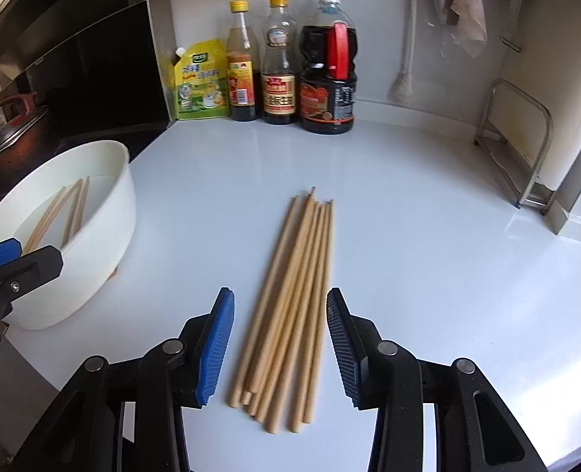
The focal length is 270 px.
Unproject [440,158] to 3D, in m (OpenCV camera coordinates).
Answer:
(0.265, -0.136, 0.405)

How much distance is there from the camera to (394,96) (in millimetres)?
457

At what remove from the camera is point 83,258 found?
0.184 metres

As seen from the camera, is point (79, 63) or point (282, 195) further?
point (79, 63)

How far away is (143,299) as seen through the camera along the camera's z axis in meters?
0.226

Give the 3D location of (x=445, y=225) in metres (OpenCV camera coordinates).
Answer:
(0.191, -0.013, 0.292)

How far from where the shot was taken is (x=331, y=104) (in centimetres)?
40.1

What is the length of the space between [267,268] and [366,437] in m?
0.174

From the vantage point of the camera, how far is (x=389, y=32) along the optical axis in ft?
1.202

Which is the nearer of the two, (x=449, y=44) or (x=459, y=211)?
(x=459, y=211)

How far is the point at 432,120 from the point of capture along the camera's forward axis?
1.510 feet

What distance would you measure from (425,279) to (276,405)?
180mm

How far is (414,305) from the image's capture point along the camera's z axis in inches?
8.69

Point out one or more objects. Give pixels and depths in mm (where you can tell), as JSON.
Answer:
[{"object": "white counter", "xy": [430, 243], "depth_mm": 272}, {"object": "yellow pouch", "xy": [200, 82], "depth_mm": 478}, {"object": "metal rack", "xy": [548, 135]}]

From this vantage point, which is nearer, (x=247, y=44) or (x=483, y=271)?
(x=483, y=271)

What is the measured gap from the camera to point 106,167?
1.066ft

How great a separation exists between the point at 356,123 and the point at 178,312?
456mm

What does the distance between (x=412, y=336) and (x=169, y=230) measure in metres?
0.275
